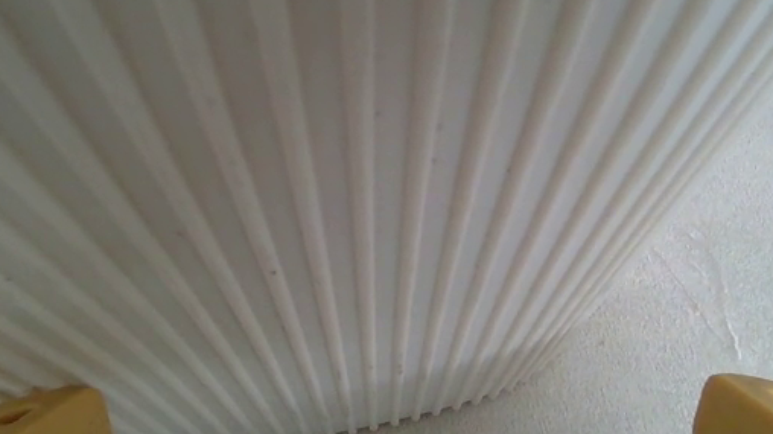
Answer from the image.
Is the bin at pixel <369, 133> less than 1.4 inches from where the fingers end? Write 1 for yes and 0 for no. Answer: 0
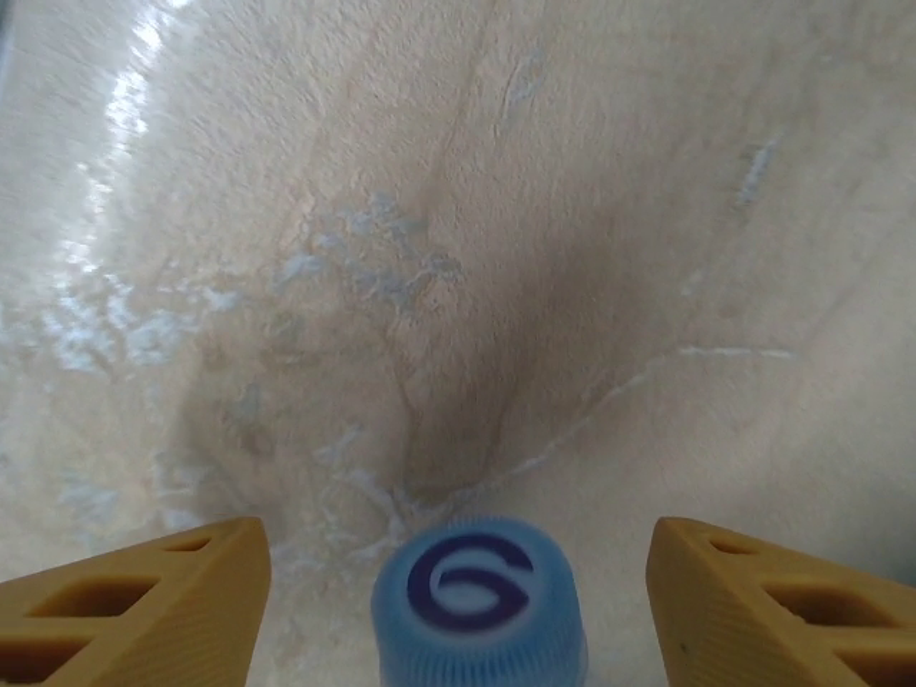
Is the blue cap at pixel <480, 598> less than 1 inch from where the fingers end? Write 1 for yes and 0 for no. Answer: 1
